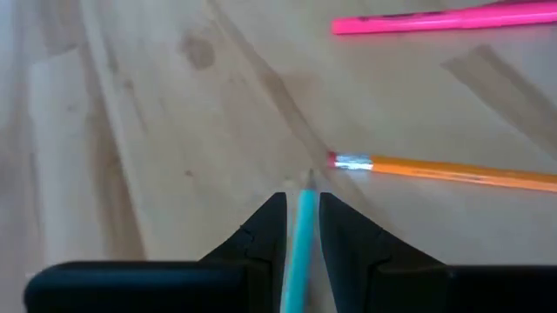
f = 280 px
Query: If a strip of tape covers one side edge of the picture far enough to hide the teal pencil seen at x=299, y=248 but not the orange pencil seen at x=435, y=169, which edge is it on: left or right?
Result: Left
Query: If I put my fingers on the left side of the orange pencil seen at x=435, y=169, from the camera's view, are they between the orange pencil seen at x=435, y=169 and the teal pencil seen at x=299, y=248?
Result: Yes
